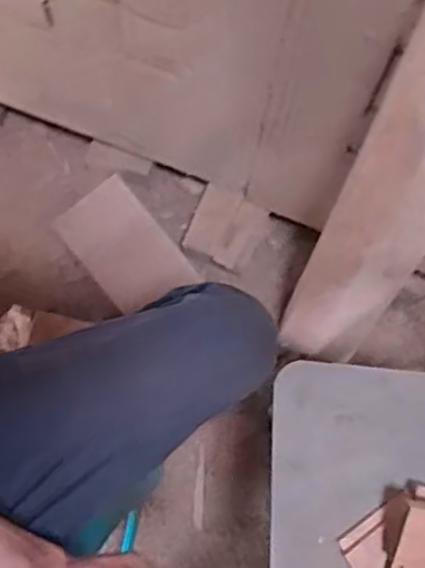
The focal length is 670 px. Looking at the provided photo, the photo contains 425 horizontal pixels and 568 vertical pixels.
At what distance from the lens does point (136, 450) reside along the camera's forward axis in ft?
1.979

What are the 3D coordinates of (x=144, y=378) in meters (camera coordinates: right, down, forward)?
(-0.060, 0.081, 0.600)

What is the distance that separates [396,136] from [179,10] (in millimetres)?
299

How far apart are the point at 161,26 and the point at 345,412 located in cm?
49.7

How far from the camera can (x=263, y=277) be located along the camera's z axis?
3.504ft

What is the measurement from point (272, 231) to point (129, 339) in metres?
0.555

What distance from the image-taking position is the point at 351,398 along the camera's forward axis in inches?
26.45

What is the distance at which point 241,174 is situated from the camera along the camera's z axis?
3.340ft

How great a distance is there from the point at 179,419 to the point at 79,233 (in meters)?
0.535

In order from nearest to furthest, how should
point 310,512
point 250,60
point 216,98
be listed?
point 310,512 < point 250,60 < point 216,98

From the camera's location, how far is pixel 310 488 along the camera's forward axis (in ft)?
2.146

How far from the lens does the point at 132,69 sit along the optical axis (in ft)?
2.988

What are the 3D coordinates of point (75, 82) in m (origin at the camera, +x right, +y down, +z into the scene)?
(-0.209, -0.307, 1.000)

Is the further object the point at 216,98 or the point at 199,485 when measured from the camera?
the point at 199,485

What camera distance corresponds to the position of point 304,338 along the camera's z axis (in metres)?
1.023

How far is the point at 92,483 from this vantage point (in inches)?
22.56

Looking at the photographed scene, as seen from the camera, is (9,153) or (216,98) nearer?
(216,98)

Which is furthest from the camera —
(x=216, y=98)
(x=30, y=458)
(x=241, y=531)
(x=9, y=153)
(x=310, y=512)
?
(x=9, y=153)

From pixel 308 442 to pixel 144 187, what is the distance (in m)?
0.616

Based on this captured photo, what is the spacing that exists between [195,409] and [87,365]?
115 millimetres

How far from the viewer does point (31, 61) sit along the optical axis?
990mm

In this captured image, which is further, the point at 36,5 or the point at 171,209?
the point at 171,209

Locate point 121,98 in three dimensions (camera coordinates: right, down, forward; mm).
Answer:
(-137, -281, 993)
